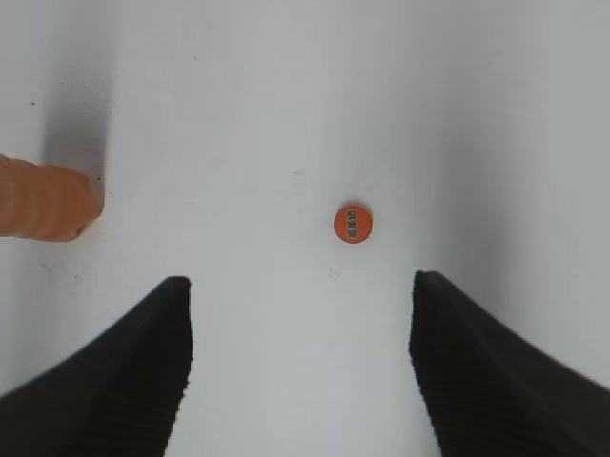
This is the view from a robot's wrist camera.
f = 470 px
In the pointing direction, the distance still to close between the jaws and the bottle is 23 cm.
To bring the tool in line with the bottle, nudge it left.
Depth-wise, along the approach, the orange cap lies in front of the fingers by 21 cm.
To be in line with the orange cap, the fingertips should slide 4 cm right.
